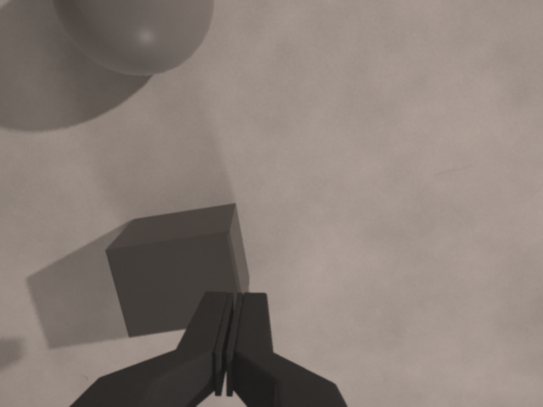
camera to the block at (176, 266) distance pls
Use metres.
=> 0.177 m.
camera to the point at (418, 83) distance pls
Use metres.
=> 0.203 m.
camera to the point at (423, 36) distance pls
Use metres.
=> 0.197 m.
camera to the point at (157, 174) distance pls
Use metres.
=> 0.211 m.
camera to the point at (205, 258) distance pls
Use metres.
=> 0.177 m.
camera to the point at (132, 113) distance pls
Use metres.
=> 0.204 m.
